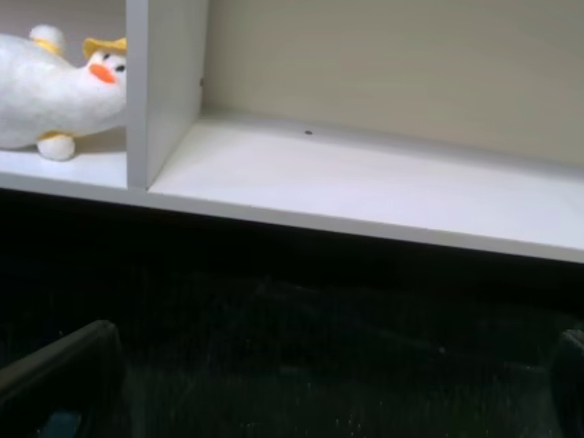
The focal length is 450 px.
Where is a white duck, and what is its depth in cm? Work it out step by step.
Location: (29, 100)
Edge pixels: (5, 147), (23, 39)
Apparent size = √((23 − 5)² + (147 − 39)²) = 109 px
Real size ≈ 7.1 cm
Distance = focal length × real size / apparent size = 450 × 7.1 / 109 = 29.3 cm
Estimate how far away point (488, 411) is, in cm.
29.2
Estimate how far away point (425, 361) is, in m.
0.319
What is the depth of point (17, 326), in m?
0.282
